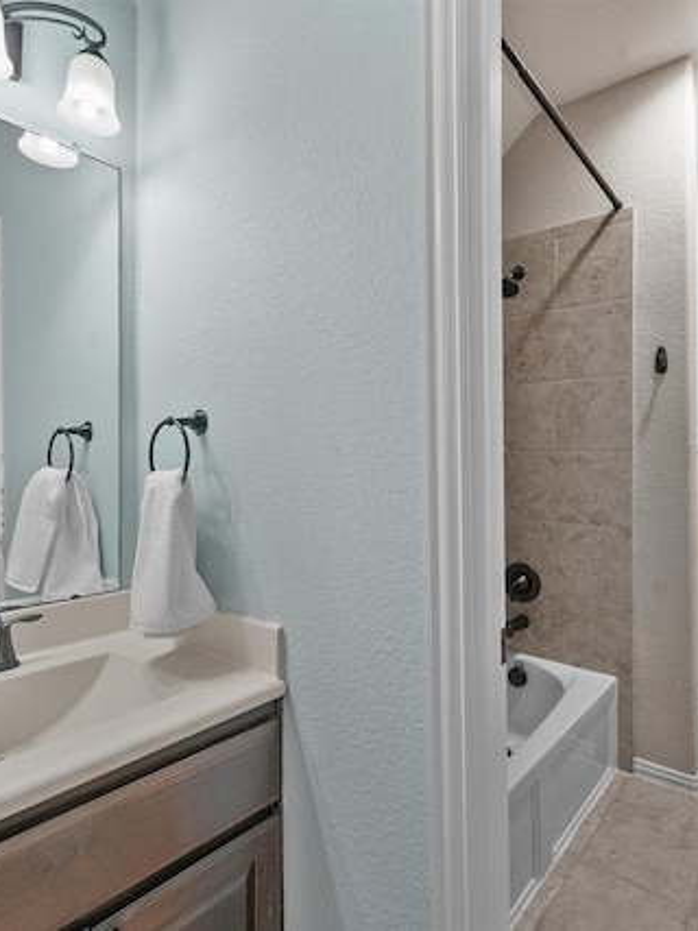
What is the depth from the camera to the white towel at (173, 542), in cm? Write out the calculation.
Opposite edges: (173, 469), (172, 635)
Real size parallel to the image plane ~ 32.8 cm
Size in the image = sqrt((173 - 172)**2 + (635 - 469)**2) = 166 px
Focal length ~ 580 px
Distance = focal length * real size / size in the image = 580 * 32.8 / 166 = 114.6 cm
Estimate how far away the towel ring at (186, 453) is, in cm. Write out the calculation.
Opposite edges: (181, 417), (182, 482)
Real size parallel to the image plane ~ 14.4 cm
Size in the image = sqrt((182 - 181)**2 + (482 - 417)**2) = 65 px
Distance = focal length * real size / size in the image = 580 * 14.4 / 65 = 128.5 cm
